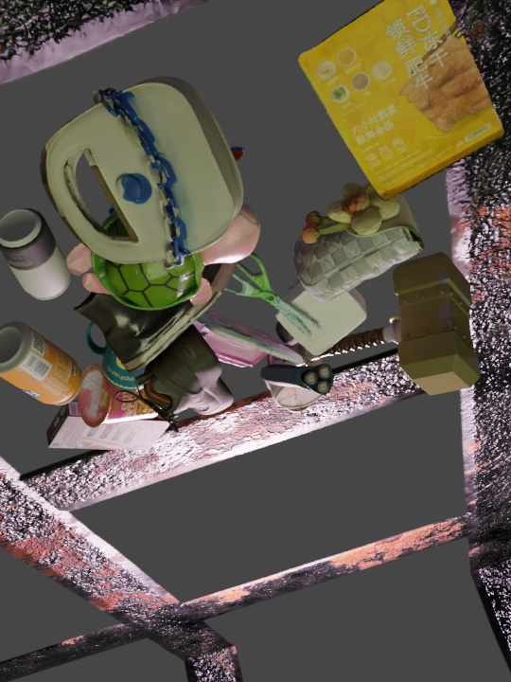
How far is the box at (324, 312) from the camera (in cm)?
127.3
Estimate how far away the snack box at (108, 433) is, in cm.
147.5
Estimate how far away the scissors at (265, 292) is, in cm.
122.1
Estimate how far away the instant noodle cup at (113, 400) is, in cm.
135.4
